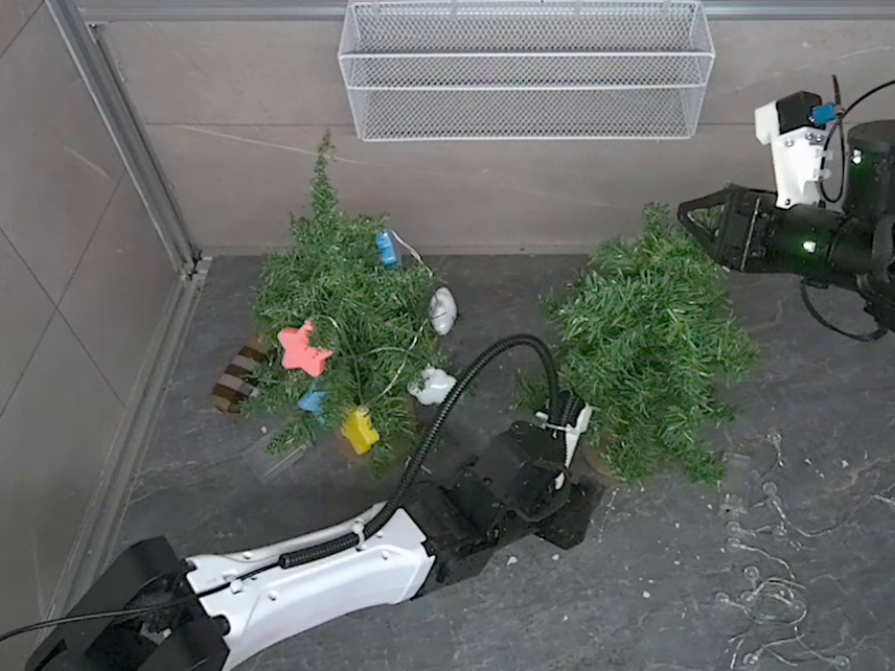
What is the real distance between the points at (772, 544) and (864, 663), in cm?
15.4
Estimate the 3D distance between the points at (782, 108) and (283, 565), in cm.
51.3
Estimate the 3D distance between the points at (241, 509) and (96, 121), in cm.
55.8
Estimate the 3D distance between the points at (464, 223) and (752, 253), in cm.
65.2
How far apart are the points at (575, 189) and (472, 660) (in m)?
0.67
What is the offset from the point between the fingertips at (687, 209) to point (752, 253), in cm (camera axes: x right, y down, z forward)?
3.2, 4.8, -9.0
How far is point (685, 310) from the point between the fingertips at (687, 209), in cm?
11.2
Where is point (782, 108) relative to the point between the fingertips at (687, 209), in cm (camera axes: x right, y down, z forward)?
6.0, -7.2, -8.2
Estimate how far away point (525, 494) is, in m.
0.65
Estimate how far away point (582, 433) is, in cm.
76.5
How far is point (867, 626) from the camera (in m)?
0.86
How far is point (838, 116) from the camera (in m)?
0.60
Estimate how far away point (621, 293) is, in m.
0.73
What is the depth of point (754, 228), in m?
0.61
